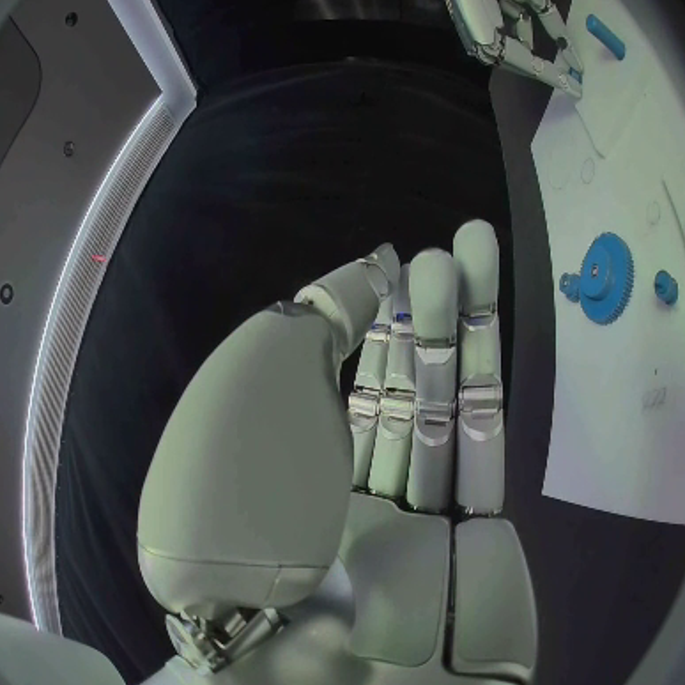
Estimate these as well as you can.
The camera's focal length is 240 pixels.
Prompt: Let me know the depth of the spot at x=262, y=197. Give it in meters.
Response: 0.636 m

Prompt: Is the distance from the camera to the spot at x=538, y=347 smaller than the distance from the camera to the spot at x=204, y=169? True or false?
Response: true

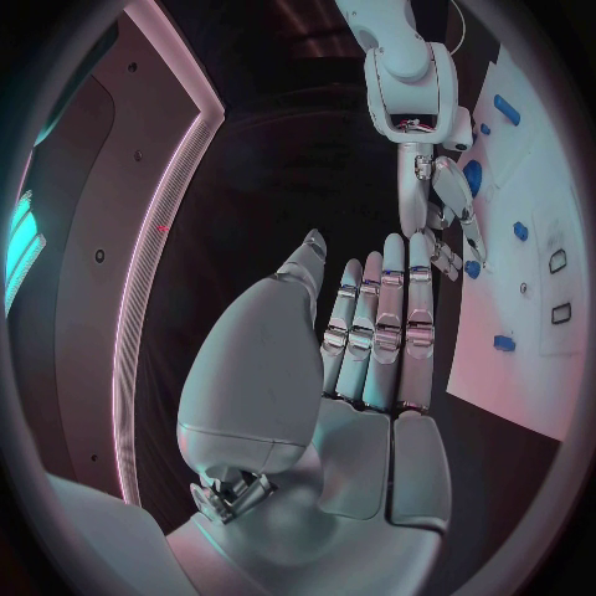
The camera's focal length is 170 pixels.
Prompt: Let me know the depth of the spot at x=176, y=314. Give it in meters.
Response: 0.700 m

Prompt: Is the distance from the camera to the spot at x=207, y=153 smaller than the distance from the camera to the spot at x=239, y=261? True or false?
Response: false

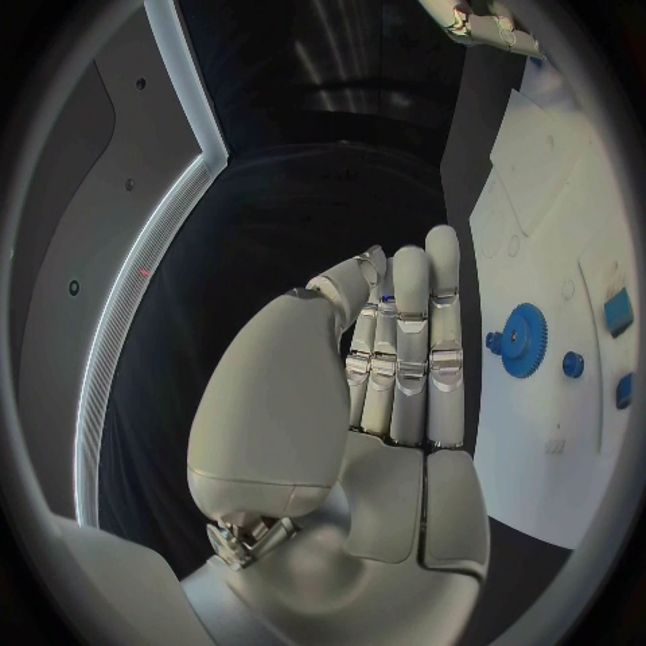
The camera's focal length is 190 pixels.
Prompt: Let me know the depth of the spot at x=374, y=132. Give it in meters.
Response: 0.771 m

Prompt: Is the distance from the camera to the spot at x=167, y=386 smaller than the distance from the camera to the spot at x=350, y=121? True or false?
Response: true

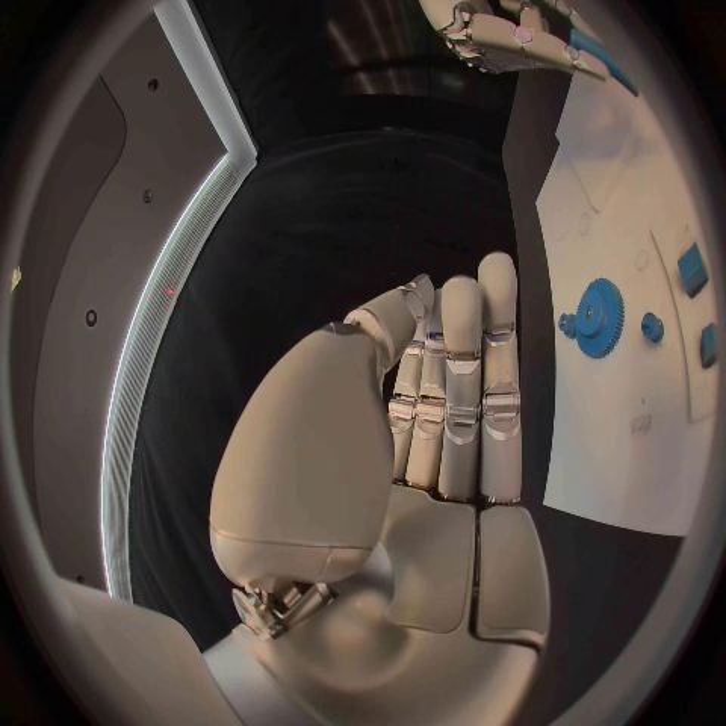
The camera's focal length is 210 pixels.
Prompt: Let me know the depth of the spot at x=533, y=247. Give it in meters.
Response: 0.267 m

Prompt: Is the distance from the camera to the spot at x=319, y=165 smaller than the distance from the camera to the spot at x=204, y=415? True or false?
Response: false

